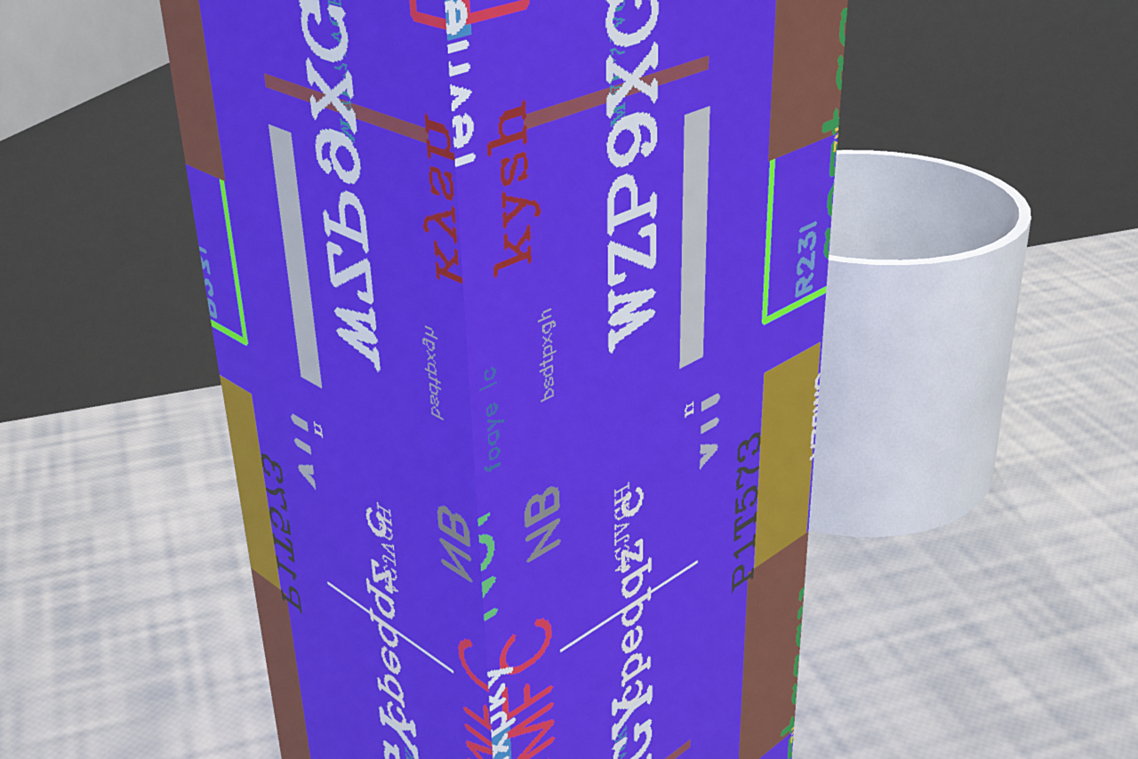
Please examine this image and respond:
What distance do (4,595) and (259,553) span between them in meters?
0.17

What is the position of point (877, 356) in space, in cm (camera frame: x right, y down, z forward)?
(8.1, -0.6, 37.1)

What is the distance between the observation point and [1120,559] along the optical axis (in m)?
0.39

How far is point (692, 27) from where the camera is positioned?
0.19 metres

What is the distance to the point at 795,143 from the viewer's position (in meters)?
0.21

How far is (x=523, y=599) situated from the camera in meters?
0.20

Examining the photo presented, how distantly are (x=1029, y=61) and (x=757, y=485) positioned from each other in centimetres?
340.4

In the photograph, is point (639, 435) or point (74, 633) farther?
point (74, 633)

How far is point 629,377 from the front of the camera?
0.661 ft

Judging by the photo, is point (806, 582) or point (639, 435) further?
point (806, 582)

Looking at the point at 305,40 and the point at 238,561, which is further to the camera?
the point at 238,561

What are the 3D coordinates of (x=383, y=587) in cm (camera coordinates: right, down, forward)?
(-2.8, 3.2, 21.5)

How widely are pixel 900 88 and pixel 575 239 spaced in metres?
3.18

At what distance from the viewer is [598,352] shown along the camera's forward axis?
19.5 cm

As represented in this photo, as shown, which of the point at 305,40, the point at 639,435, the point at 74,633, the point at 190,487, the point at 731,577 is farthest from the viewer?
the point at 190,487

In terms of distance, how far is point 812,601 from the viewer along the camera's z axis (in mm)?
373

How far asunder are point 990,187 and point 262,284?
0.27 meters

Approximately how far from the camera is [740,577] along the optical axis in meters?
0.24

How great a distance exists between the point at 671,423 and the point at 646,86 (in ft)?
0.18

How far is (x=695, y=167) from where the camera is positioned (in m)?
0.20

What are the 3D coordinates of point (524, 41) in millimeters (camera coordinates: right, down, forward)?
(-5, -40, 165)

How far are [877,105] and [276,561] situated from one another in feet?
9.92

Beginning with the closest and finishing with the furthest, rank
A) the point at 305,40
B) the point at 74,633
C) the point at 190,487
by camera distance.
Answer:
the point at 305,40 → the point at 74,633 → the point at 190,487
